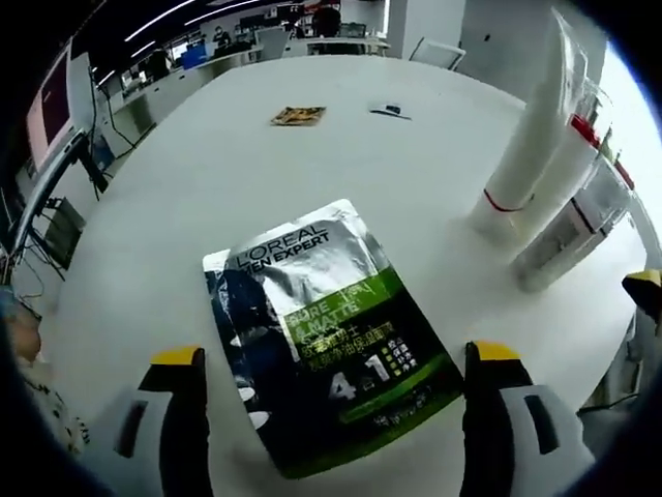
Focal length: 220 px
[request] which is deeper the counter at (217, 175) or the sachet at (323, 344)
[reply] the counter
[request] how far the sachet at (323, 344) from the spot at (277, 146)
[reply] 208 mm
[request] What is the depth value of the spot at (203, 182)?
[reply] 194 mm
